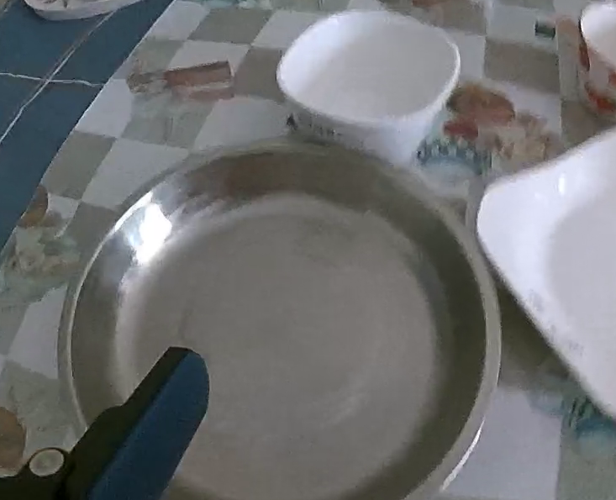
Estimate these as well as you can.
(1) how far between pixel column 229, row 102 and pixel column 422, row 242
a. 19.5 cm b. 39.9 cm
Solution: a
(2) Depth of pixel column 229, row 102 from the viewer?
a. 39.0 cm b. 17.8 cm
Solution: a
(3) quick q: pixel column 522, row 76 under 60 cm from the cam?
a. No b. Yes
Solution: b
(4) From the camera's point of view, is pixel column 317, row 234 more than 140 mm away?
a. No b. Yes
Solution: b
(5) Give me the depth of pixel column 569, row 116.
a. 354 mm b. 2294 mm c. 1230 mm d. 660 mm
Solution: a
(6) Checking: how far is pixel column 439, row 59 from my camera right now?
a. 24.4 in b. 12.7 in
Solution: b
